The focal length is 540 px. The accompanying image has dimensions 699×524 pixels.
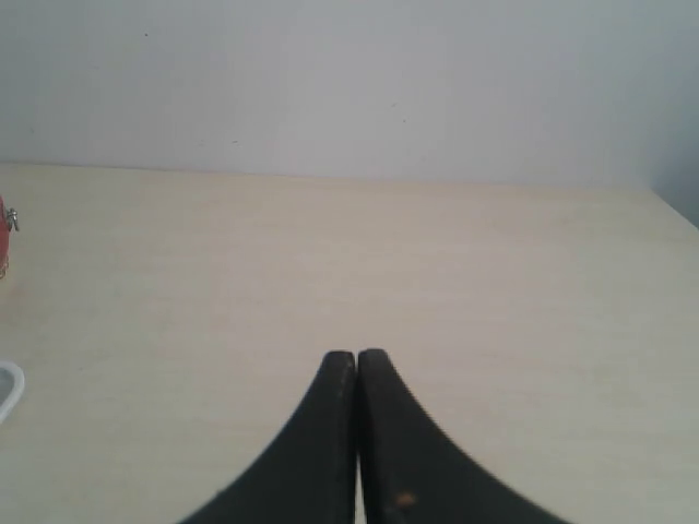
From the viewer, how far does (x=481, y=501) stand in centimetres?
6.4

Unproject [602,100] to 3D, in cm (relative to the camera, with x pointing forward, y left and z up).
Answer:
(65.3, -30.6, 17.0)

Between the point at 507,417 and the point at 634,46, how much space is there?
1.576ft

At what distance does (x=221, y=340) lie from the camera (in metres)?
0.41

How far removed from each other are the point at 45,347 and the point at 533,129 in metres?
0.57

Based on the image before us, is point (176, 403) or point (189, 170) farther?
point (189, 170)

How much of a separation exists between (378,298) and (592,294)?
0.20 m

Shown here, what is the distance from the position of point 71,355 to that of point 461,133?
49.4 centimetres

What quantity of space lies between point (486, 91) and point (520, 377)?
0.38 meters

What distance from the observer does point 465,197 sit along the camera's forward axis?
0.67 m

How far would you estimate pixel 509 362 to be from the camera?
40.6cm

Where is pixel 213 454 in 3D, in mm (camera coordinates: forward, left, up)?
(320, 79, -126)

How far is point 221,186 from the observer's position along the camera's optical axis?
0.66 meters

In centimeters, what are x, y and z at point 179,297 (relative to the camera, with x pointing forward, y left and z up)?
(45.2, 14.1, -4.6)

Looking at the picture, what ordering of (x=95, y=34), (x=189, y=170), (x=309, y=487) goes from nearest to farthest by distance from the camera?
1. (x=309, y=487)
2. (x=95, y=34)
3. (x=189, y=170)

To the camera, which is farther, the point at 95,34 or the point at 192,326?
the point at 95,34

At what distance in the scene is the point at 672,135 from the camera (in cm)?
67.8

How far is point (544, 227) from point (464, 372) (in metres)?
0.28

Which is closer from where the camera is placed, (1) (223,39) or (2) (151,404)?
(2) (151,404)

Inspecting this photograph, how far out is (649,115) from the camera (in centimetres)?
66.3

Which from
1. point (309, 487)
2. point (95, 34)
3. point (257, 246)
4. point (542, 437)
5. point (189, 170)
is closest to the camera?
point (309, 487)

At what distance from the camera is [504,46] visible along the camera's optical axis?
0.62 meters

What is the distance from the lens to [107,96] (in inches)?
25.58
